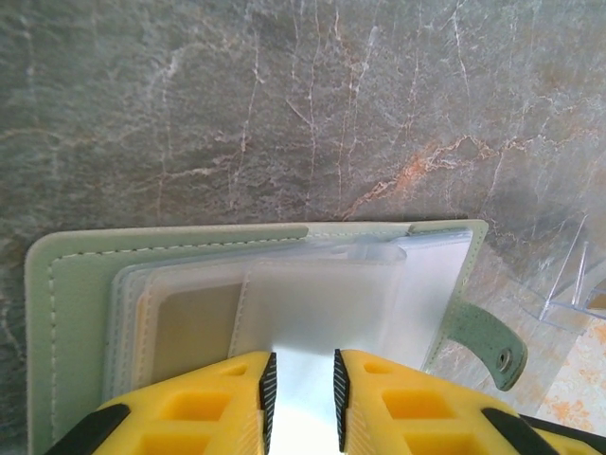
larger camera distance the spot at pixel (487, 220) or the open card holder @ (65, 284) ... spot at pixel (487, 220)
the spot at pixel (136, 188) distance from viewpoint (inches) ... 2.6
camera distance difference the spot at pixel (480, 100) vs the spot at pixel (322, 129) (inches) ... 1.5
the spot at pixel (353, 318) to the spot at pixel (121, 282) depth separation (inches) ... 2.0
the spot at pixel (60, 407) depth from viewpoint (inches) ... 2.8
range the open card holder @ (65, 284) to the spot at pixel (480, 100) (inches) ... 5.2
